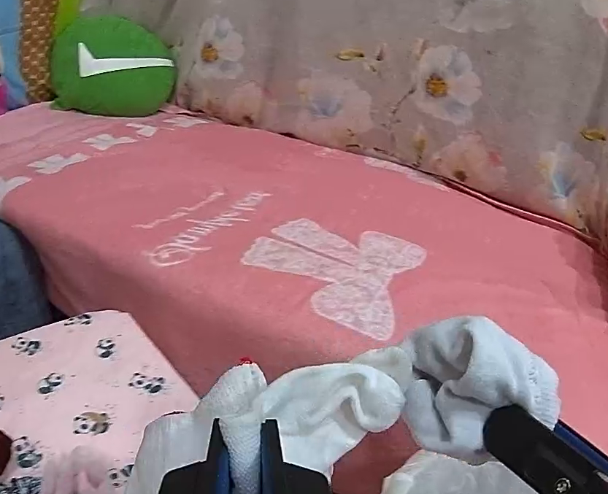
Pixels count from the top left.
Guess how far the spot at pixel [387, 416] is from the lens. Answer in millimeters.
Close to 137 mm.
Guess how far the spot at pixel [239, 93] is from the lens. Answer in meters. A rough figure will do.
The camera is 1.11 m from the spot at pixel [239, 93].
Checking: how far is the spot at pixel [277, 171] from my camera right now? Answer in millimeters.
It's roughly 873 mm from the lens.
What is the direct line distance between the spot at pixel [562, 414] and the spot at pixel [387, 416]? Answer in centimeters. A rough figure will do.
Roughly 43 cm in a straight line.
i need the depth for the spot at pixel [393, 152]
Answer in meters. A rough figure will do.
1.04 m from the camera.
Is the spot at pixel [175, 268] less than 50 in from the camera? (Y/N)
Y.
